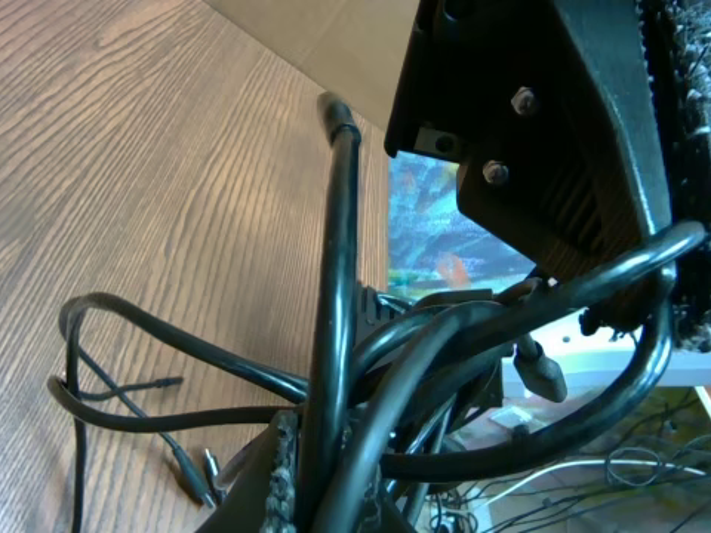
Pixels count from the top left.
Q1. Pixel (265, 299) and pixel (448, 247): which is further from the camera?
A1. Pixel (448, 247)

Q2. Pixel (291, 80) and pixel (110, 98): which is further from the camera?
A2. Pixel (291, 80)

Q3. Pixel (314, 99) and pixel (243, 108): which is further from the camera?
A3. Pixel (314, 99)

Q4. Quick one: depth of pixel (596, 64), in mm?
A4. 100mm

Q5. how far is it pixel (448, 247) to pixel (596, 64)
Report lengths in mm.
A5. 984mm

